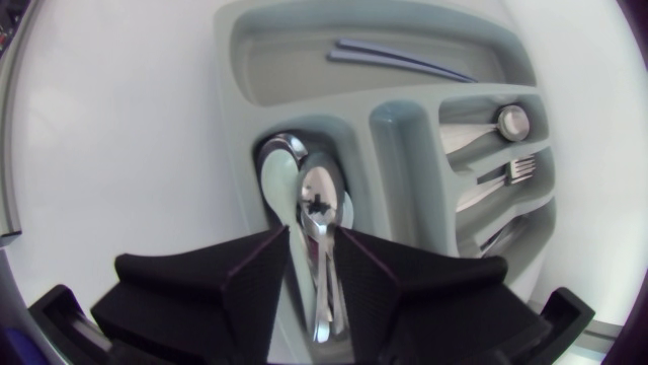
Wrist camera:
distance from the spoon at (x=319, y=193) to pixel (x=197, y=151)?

84 mm

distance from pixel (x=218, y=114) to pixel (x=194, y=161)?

35 mm

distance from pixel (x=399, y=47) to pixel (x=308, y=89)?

99 mm

